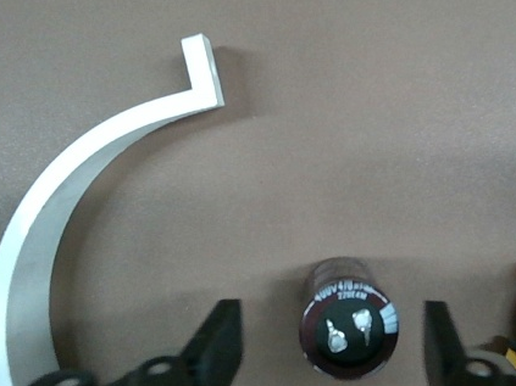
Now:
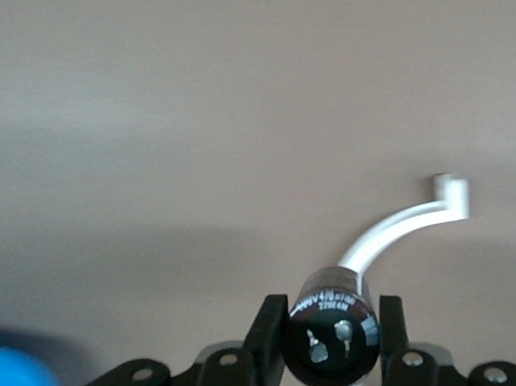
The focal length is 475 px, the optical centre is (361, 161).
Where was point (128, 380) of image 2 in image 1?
on the gripper
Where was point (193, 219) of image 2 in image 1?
out of view
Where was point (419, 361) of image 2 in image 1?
on the gripper
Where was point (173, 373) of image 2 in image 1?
on the gripper
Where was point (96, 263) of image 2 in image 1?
out of view
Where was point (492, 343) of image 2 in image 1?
hidden
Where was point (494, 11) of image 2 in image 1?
out of view
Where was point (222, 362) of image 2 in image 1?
on the gripper
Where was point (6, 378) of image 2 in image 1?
out of view
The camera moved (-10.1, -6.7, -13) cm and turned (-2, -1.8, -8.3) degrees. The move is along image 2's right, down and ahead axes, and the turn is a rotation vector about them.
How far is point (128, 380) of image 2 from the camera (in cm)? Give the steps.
Match in image 1: it moves with the camera, so can't triangulate
Depth by eye ~ 10.6 cm
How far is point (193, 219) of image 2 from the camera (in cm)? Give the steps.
Match in image 1: out of view, so can't triangulate
Depth by eye ~ 30.1 cm
